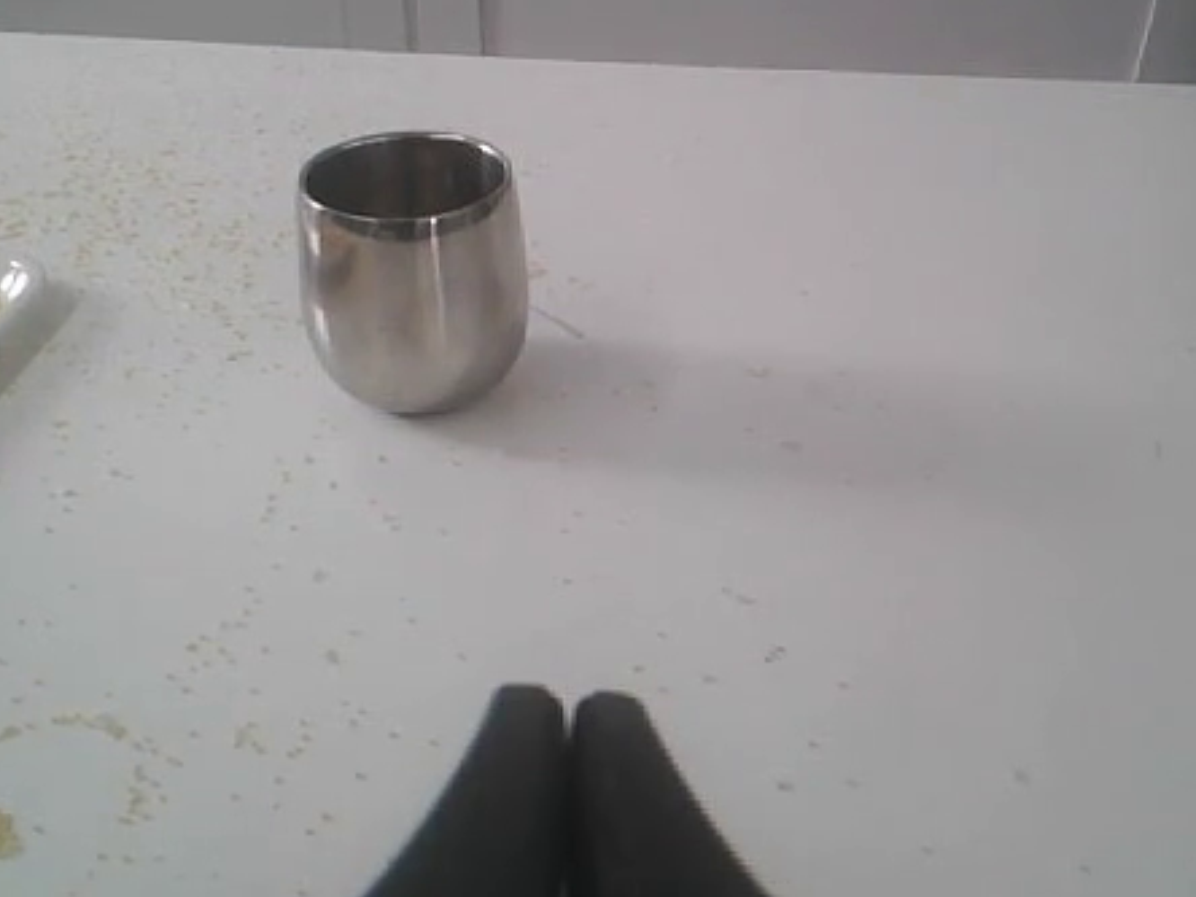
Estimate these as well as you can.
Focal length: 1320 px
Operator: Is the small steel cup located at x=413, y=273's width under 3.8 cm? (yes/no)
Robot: No
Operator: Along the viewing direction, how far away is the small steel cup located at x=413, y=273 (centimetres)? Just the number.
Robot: 41.7
